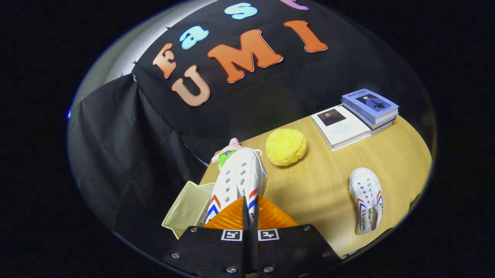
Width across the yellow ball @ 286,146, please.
15.5 centimetres, roughly.
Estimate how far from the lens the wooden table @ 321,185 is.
The wooden table @ 321,185 sits about 31.7 centimetres away.
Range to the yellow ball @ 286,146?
Around 40.9 centimetres.
